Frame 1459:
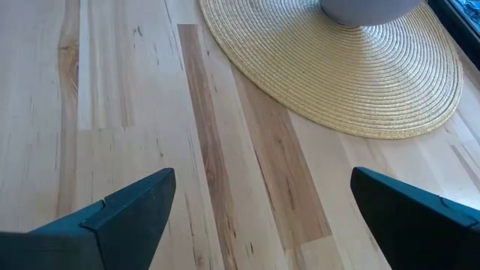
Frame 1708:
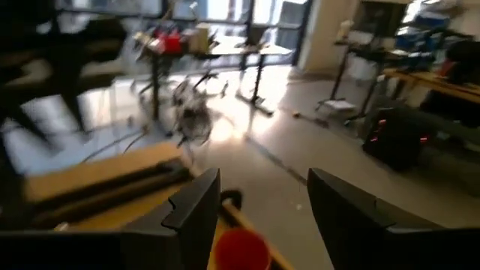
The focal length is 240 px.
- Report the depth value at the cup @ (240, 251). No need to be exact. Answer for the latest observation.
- 372 mm.
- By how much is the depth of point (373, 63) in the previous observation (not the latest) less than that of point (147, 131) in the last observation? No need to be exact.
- 1994 mm.
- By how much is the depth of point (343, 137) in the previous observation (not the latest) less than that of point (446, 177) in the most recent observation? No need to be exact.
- 2137 mm.
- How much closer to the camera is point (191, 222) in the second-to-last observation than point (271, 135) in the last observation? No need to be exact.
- 2429 mm.
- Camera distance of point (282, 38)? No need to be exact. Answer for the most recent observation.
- 4676 mm.
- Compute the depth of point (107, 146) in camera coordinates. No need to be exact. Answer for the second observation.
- 2005 mm.
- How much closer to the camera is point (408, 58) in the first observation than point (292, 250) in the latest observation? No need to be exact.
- 1115 mm.
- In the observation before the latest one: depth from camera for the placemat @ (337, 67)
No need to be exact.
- 272 mm.
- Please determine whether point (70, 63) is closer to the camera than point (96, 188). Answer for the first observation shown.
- Nope.
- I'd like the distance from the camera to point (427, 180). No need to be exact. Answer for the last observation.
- 2284 mm.
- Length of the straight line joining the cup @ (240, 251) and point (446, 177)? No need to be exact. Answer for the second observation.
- 2829 mm.
